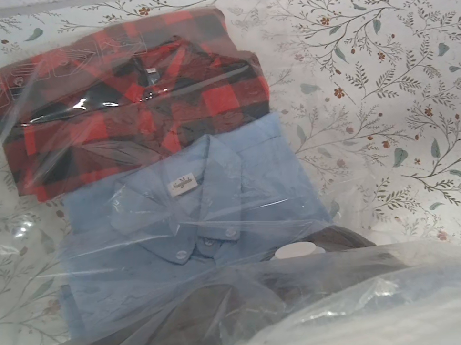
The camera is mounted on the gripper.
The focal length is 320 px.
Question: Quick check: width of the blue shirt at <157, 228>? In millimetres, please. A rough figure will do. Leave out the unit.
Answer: 135

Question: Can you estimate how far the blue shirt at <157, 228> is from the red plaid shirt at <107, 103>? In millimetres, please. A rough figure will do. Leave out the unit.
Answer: 169

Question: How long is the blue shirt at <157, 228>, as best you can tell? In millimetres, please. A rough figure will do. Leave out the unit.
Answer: 289

